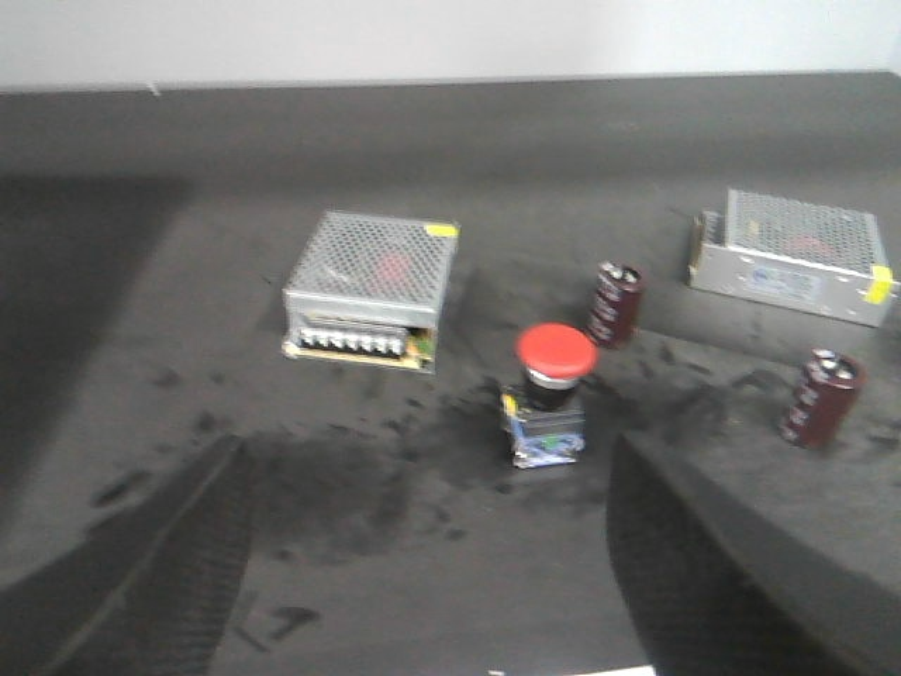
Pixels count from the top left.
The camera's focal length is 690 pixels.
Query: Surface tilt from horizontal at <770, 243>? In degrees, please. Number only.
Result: 2
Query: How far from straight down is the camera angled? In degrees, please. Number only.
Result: 51
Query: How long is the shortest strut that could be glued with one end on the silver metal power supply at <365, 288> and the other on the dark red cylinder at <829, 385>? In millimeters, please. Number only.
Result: 205
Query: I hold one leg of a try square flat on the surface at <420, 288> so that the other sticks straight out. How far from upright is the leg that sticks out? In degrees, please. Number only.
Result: 2
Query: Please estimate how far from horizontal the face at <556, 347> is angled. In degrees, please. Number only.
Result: 7
